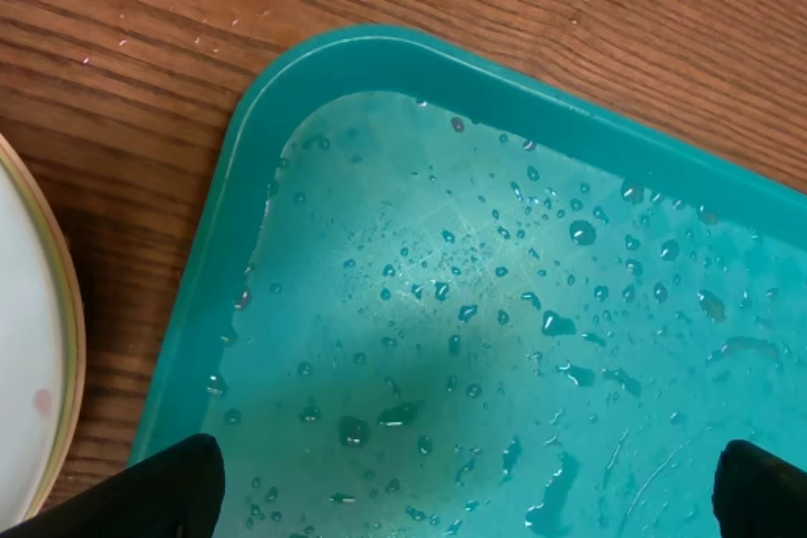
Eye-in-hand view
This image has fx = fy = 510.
- How far is the fingertip position from the white plate at x=24, y=307, in meters? Round it. Answer in JSON.
- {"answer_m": 0.12}
- Along the line the hand is pointing, how far ahead of the fingertips does the wet tray at x=510, y=304 lie, in meters? Round it. Answer in JSON.
- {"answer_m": 0.09}
- Operator question: is the wet tray at x=510, y=304 on the right of the gripper? Answer in JSON.
- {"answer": true}
